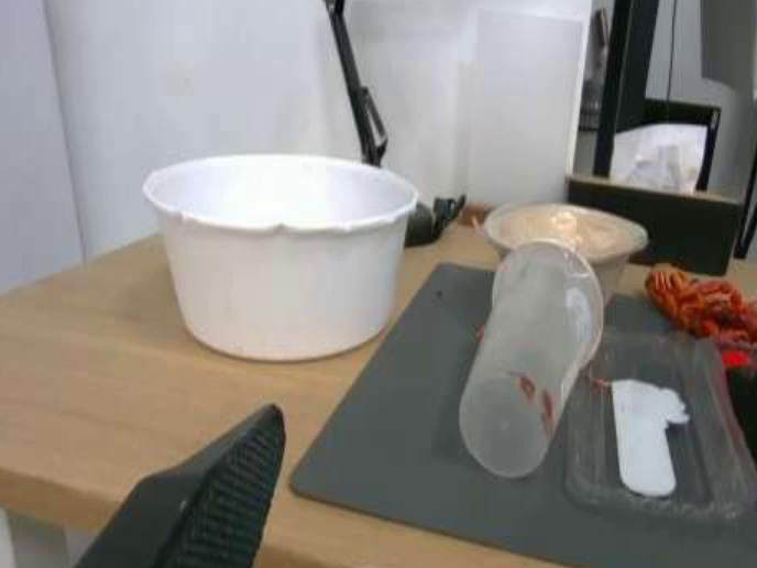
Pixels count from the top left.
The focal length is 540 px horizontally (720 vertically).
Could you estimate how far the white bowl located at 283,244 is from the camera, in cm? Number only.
38.5
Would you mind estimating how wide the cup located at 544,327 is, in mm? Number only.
67
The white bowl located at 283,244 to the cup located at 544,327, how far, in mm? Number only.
190
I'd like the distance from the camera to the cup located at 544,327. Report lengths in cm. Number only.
35.1
